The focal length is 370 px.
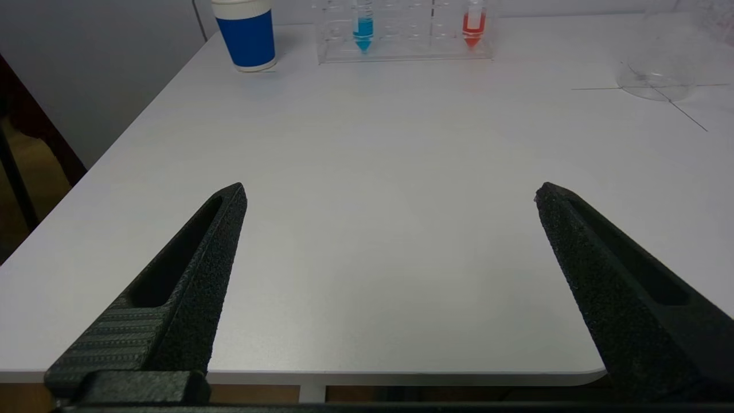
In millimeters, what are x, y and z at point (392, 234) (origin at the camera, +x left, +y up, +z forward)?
(-22, -23, 275)

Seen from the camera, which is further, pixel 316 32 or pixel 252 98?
pixel 316 32

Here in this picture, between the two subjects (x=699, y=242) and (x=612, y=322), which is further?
(x=699, y=242)

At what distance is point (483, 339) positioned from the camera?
213 millimetres

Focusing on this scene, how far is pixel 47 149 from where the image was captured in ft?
3.000

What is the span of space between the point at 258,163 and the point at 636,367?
321 mm

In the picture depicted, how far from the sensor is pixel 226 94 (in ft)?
1.493

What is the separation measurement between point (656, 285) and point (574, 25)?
644mm

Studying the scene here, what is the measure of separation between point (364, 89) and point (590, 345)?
0.349 meters

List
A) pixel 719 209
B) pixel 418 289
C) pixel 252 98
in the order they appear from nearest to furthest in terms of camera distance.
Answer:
pixel 418 289, pixel 719 209, pixel 252 98

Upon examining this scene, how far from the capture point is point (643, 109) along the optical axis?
39.0cm

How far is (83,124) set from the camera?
2.769 ft

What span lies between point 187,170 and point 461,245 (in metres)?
0.255

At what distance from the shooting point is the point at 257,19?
0.457m

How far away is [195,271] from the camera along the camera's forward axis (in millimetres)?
84

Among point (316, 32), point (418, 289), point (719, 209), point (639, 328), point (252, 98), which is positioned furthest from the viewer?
point (316, 32)

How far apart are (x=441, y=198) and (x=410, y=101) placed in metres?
0.163

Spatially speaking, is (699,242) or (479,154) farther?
(479,154)

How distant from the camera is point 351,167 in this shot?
33.6 centimetres

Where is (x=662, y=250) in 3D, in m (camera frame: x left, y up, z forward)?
(-0.208, -0.033, 0.255)

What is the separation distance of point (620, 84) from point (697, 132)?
104 mm

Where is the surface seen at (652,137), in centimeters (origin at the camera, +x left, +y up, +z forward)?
(-27.8, 6.3, 35.1)

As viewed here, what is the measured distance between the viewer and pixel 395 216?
0.945 feet
